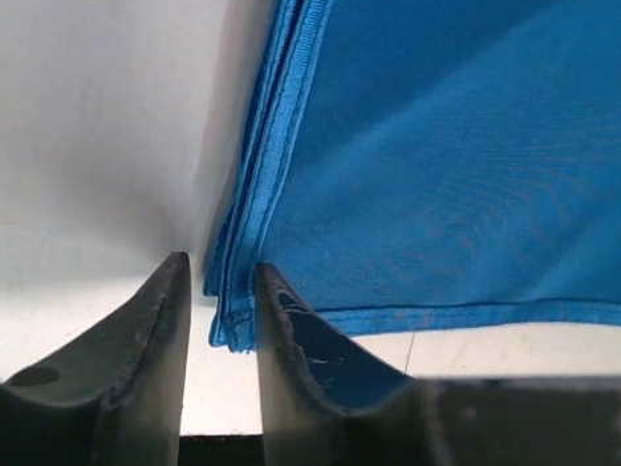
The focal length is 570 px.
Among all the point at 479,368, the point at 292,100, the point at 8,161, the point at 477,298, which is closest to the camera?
the point at 8,161

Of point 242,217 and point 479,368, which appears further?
point 479,368

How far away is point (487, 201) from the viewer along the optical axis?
19.1 cm

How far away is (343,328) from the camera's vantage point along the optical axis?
190 mm

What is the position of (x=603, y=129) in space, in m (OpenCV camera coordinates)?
(0.092, -0.033, 0.196)

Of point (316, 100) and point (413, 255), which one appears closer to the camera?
point (316, 100)

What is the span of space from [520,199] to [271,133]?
97 mm

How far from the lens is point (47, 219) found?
12.8 centimetres

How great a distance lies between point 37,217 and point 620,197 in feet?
0.641

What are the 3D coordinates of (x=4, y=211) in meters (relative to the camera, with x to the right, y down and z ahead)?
(-0.070, -0.005, 0.122)

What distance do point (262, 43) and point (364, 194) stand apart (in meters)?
0.055

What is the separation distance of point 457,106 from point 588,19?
0.045 metres

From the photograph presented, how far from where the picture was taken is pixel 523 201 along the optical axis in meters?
0.198

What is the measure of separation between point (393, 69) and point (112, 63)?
71 mm

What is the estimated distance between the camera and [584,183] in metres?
0.206

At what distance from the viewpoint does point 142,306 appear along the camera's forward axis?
0.107 meters

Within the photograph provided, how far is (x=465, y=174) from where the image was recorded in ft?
0.592

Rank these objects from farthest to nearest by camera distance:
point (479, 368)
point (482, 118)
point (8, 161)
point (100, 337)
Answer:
point (479, 368) → point (482, 118) → point (8, 161) → point (100, 337)

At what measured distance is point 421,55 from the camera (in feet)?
0.493

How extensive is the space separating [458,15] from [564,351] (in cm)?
17.0

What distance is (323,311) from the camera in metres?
0.183

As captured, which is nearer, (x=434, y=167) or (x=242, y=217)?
(x=242, y=217)

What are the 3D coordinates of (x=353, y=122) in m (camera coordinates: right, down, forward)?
(0.011, -0.029, 0.150)
